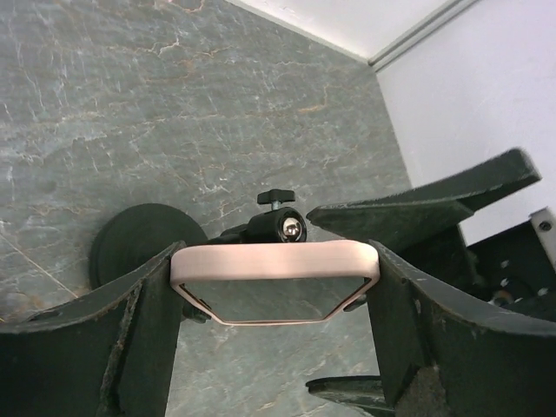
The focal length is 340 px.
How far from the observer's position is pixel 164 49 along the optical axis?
40.1 centimetres

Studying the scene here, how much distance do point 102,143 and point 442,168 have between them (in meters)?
0.630

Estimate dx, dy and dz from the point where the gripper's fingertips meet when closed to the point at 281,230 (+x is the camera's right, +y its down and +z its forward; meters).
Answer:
(0.001, -0.007, 0.039)

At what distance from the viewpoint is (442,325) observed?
0.269 ft

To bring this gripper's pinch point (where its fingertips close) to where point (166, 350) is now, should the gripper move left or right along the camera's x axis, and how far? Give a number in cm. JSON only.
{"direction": "left", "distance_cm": 4.0}

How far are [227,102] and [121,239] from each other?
0.234 meters

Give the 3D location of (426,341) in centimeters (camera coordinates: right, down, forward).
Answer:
(3.9, 3.6, 9.2)

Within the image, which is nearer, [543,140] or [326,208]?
[326,208]

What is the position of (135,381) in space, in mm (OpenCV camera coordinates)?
(-42, 49, 96)

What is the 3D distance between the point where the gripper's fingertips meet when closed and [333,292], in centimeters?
3.2

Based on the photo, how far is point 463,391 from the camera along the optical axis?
0.073 m

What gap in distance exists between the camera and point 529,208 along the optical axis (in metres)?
0.594

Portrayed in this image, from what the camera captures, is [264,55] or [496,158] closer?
[496,158]

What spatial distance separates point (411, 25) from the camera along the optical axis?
71.4cm

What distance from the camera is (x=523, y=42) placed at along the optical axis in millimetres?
597

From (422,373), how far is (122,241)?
264mm

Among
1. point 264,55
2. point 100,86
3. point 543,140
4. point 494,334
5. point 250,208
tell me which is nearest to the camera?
point 494,334

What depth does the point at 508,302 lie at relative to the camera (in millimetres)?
174

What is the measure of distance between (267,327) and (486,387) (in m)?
0.328

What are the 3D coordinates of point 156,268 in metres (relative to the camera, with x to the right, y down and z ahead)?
(-0.043, 0.020, 0.114)

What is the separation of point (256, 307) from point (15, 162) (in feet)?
0.832

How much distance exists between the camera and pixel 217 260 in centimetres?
11.2

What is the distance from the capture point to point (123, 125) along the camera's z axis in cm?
33.9

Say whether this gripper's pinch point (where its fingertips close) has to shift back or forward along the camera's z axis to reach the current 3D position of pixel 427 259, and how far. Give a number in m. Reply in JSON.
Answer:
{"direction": "forward", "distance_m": 0.064}

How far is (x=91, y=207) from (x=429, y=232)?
10.77 inches

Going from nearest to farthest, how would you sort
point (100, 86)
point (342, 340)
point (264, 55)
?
point (100, 86), point (342, 340), point (264, 55)

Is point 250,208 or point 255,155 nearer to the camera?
point 250,208
